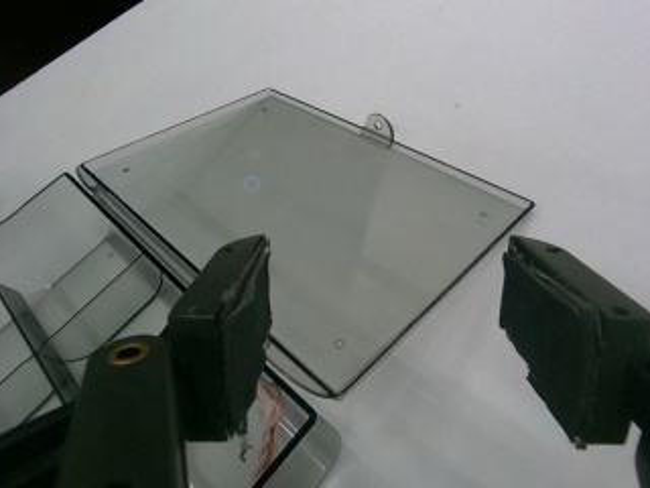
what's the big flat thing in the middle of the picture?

a clear plastic lid

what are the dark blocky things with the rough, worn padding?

the gripper's jaws

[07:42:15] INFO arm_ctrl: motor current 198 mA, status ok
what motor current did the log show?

the log showed a motor current of 198 mA.

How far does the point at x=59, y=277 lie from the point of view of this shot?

About 245 millimetres.

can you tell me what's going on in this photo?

a gripper with two dark padded jaws is held over a see-through plastic box that's lying open on a white surface.

